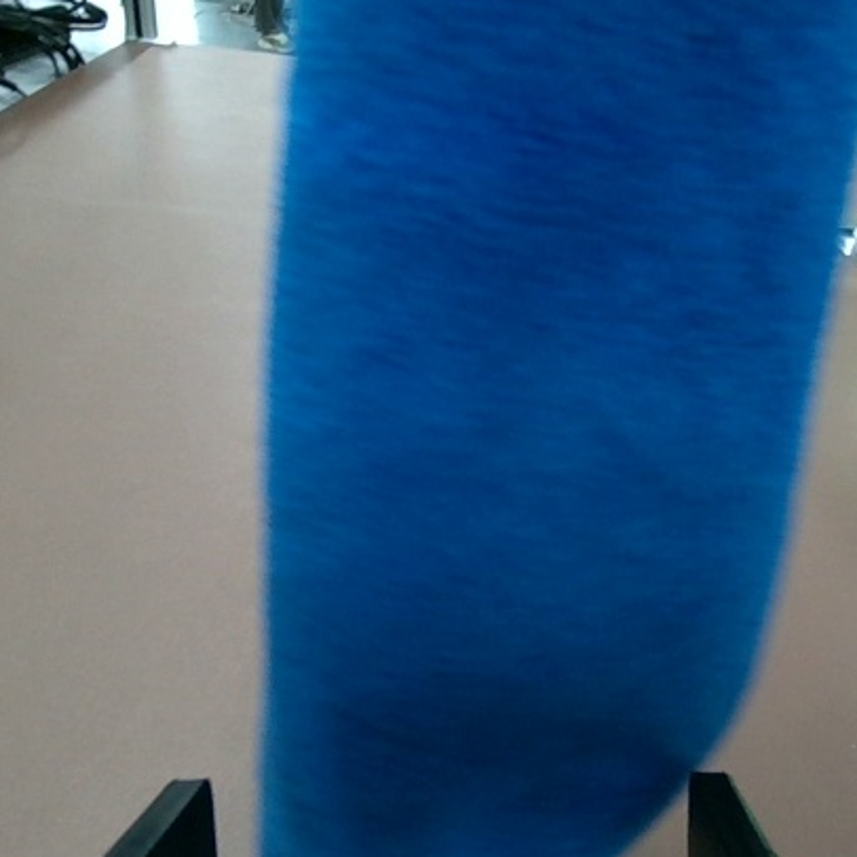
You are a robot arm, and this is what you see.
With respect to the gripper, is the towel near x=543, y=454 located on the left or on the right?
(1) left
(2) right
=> (2)
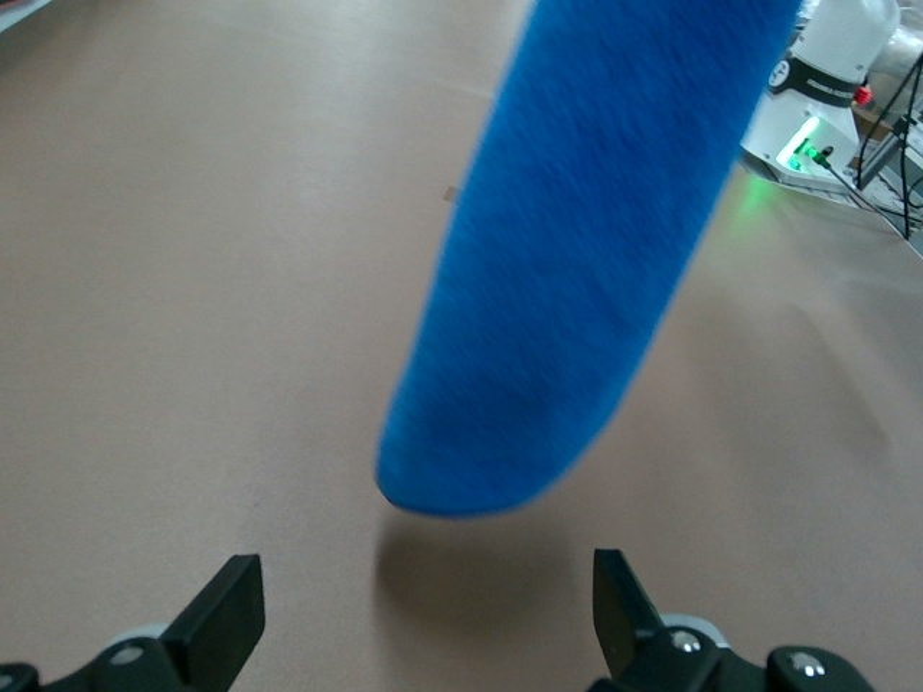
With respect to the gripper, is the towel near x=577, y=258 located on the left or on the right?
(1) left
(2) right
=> (2)
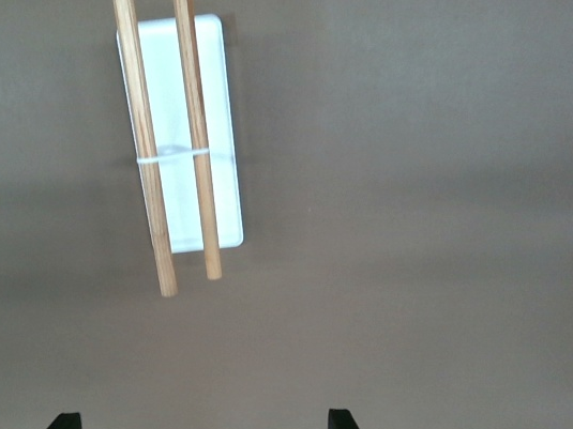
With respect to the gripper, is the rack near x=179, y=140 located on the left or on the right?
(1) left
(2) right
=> (1)
